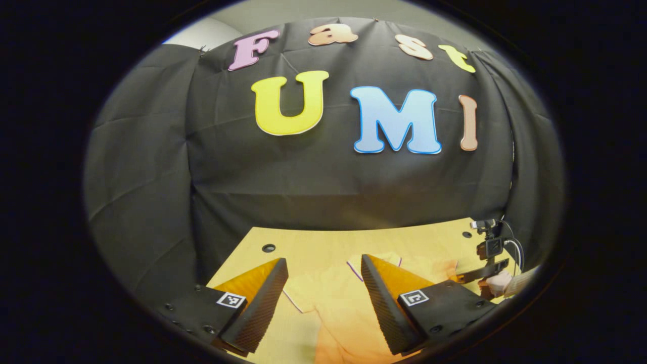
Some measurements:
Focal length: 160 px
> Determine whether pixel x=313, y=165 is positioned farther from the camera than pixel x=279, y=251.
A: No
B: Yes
B
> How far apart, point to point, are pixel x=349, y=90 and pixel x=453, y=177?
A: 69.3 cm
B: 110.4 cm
A
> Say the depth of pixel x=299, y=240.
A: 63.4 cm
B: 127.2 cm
A
